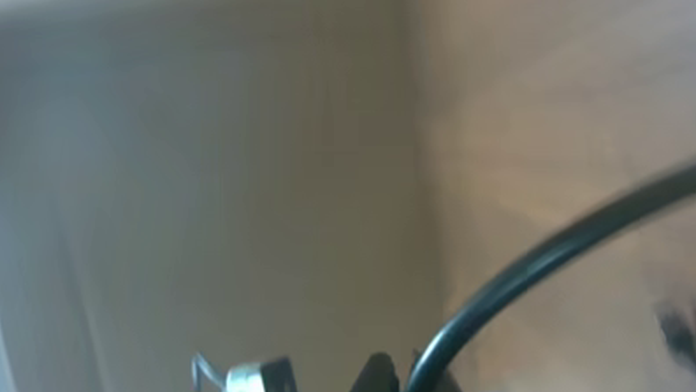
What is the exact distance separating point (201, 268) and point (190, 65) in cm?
32.8

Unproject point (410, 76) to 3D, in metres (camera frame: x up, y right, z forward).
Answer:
(0.200, 0.106, 0.940)

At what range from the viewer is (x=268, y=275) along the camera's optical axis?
3.189 feet

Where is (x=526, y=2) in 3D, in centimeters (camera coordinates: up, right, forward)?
(15.2, 14.0, 42.8)

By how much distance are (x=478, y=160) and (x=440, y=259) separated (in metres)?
0.34

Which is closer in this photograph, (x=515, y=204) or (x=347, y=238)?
(x=515, y=204)

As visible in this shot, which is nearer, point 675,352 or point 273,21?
point 675,352

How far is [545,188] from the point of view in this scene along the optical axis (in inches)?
17.82

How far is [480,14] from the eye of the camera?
0.54m

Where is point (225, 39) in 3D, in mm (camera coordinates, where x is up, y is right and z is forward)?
(254, -194, 935)

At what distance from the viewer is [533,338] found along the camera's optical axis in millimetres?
542

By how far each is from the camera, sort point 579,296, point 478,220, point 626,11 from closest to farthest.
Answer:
point 626,11 → point 579,296 → point 478,220

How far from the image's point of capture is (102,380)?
3.244 ft

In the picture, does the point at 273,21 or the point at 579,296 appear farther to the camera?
the point at 273,21

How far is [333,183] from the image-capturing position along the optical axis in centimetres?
96.3

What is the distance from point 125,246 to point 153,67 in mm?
292

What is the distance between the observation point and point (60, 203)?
37.67 inches

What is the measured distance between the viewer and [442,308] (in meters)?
0.99

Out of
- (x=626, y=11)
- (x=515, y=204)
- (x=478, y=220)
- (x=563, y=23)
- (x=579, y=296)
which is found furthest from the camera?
(x=478, y=220)

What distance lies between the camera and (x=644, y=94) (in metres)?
0.29

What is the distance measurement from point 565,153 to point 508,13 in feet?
0.47

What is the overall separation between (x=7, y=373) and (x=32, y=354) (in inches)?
1.92

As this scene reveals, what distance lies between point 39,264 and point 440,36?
2.391ft
